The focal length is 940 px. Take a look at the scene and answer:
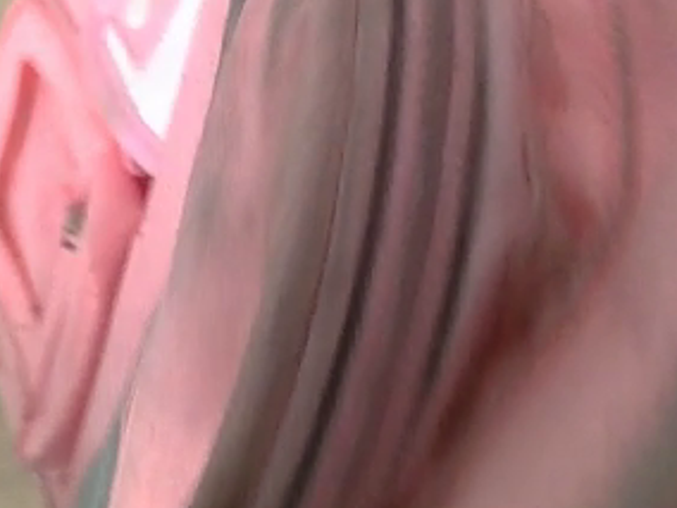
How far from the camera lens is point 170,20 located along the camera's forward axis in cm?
22.6

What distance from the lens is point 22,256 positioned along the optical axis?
1.108 ft

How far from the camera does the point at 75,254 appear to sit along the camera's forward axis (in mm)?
258

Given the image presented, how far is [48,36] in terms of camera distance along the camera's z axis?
0.304m

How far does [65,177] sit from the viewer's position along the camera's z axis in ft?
0.985

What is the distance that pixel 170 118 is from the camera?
222 mm
